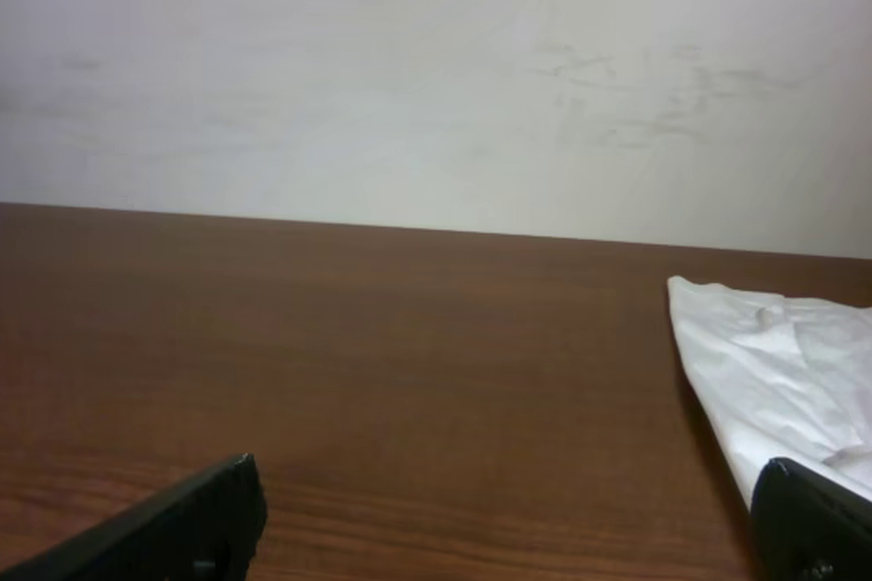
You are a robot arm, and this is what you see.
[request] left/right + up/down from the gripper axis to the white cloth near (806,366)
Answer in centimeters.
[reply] 23.4 cm right; 15.6 cm down
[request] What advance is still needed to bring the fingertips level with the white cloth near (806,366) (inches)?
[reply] 11.0 in
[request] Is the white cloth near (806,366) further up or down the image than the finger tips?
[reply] up
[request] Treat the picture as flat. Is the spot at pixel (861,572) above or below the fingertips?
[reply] below
